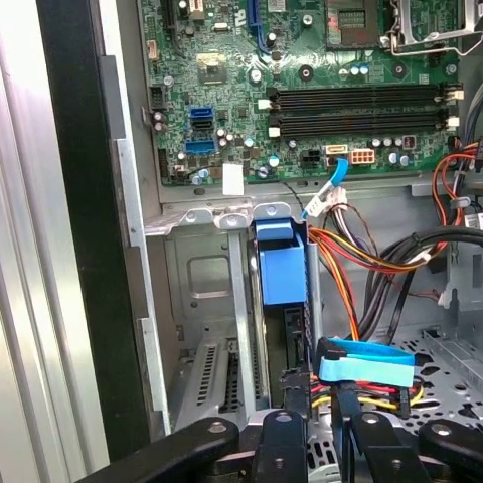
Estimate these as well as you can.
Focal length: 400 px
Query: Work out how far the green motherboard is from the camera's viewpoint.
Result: Close to 31.1 cm.
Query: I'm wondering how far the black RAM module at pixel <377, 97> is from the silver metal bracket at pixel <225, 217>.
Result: About 20.3 cm apart.
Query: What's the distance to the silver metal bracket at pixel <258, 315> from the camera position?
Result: It's 20.0 cm away.
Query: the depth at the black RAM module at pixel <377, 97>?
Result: It's roughly 32.3 cm from the lens.
